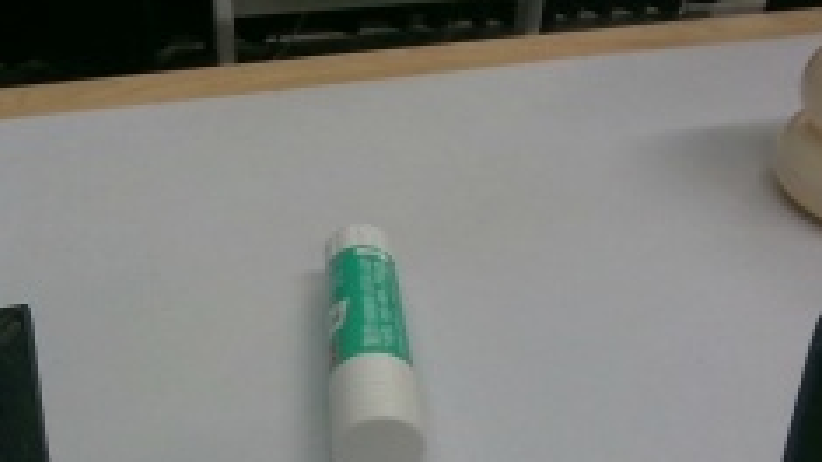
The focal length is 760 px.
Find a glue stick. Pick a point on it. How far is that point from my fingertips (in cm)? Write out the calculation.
Where the fingertips would meet: at (407, 359), depth ≈ 11.4 cm
Glue stick: at (372, 383), depth ≈ 20.9 cm
Ahead = object depth − fingertip depth = 20.9 − 11.4 = 9.5 cm
Right of the fingertips ≈ -0.2 cm
Down from the fingertips ≈ 1.3 cm
Distance = √(ahead² + right² + down²) = √(9.5² + (-0.2)² + 1.3²) = 9.6 cm
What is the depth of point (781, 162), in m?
0.34
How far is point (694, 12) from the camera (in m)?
2.52
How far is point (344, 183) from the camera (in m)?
0.35
